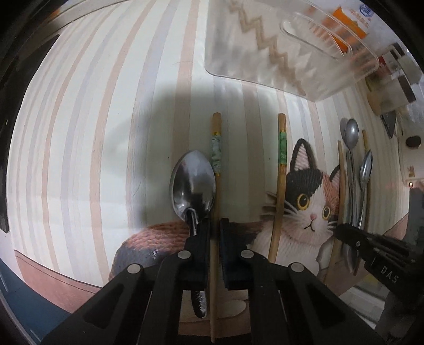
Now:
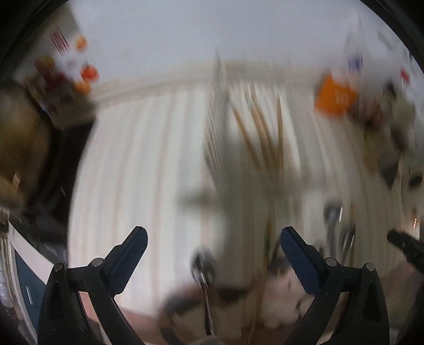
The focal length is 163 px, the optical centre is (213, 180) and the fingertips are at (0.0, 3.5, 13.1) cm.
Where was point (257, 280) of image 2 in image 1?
[270, 214]
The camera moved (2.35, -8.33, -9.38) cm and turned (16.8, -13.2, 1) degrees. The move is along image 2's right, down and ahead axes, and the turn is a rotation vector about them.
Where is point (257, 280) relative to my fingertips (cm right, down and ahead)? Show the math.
Same point in image 1: (270, 214)
Lens distortion: large, but it mostly cancels out here
With the camera's turn undone = (270, 214) rotated by (-16.8, 13.2, -1) degrees = (329, 276)
Disparity in x = 329 - 257 = 72 px
Pixels from centre = 329 - 213 = 116 px
Depth = (focal length * move right - pixels from centre * move ahead) / disparity = (163 * 2.35 - 116 * (-9.38)) / 72 = (383.05 - (-1088.08)) / 72 = 1471.13 / 72 = 20.4 cm
Right of the camera ≈ 6.6 cm
Down from the camera ≈ 15.0 cm
Offset = (right, down, depth) - fingertips = (6.6, 15.0, 20.4) - (0.0, 3.5, 13.1) = (6.6, 11.5, 7.3) cm
Is that point where the fingertips would close? no
